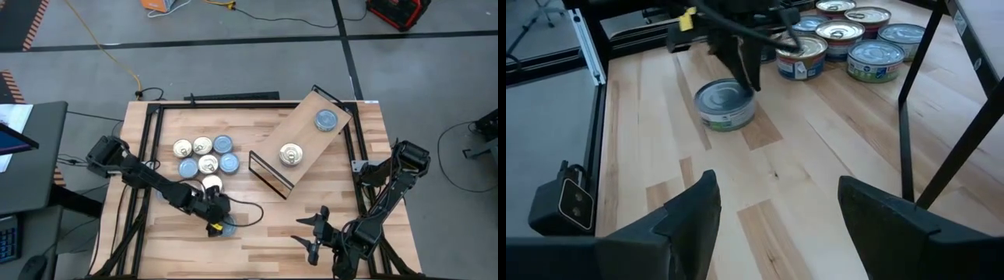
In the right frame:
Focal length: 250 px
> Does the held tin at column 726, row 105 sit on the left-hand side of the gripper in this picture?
yep
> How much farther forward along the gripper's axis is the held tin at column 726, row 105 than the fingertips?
236mm
